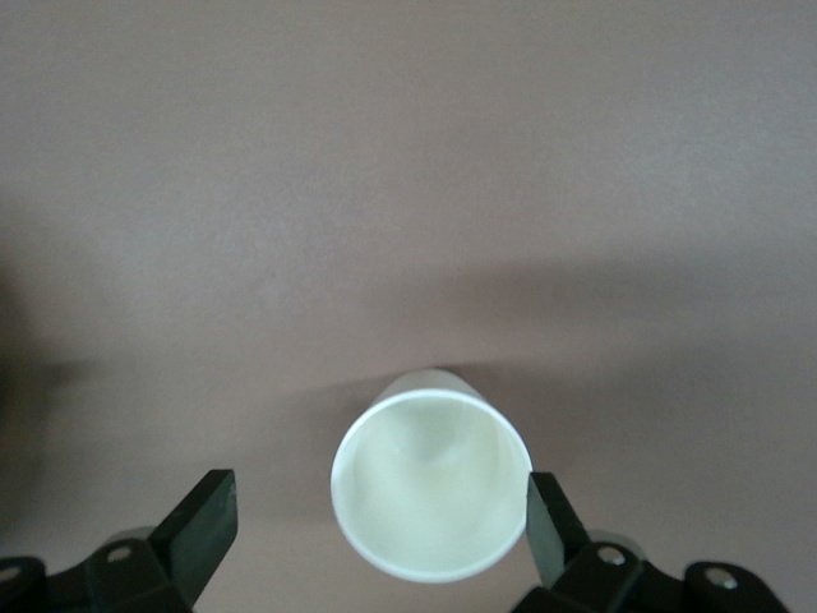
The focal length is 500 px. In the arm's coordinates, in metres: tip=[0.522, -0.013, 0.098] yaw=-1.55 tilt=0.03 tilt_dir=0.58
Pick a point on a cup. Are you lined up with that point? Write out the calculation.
Cup: at (433, 492)
Spot straight below the gripper: (396, 416)
Gap right in the picture ≈ 0.019 m
Gap up in the picture ≈ -0.032 m
Picture right, in the arm's axes = (cos(yaw), sin(yaw)) = (cos(-1.55), sin(-1.55)) = (0.021, -1.000)
Picture up, in the arm's axes = (-sin(yaw), cos(yaw)) = (1.000, 0.021)
Move = gap right · picture right + gap up · picture up = 0.019 · (0.021, -1.000) + (-0.032) · (1.000, 0.021) = (-0.032, -0.020) m
Target = tip + move = (0.522, -0.013) + (-0.032, -0.020) = (0.490, -0.033) m
Distance to move = √((-0.032)² + (-0.020)²) = 0.038 m
Lined up (within 0.02 m)? 0.038 ≥ 0.02, so no
